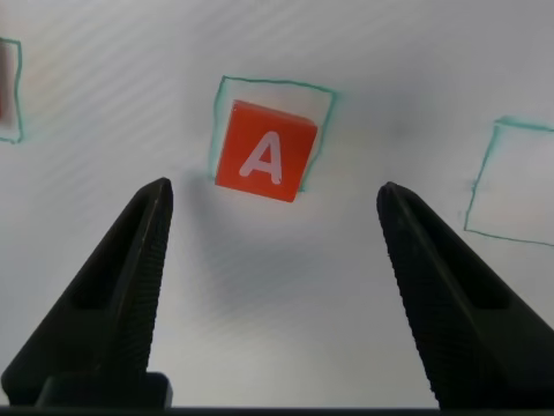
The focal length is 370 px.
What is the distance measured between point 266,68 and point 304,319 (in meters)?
0.114

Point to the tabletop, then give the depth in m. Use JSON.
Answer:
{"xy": [365, 312], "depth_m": 0.182}

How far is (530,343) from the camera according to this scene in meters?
0.075

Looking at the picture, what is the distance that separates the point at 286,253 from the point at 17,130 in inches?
4.62

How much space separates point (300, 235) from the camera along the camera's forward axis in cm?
16.1

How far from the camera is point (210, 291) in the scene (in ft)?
0.549

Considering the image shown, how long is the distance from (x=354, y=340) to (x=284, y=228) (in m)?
0.072

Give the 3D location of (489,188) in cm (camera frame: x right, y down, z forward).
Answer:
(8.8, -0.8, 16.3)

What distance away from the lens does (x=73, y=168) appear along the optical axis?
138 millimetres

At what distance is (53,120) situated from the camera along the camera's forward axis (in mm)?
131

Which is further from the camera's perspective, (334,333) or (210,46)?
(334,333)

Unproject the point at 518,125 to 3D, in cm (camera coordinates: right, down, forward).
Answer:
(9.4, -3.2, 15.3)

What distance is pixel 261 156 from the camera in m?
0.130

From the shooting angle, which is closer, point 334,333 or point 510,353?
point 510,353

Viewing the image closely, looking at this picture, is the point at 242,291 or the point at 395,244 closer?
the point at 395,244

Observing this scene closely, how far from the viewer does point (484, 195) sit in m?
0.164

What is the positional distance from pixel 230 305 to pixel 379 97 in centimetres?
10.9

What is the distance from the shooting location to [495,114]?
150mm
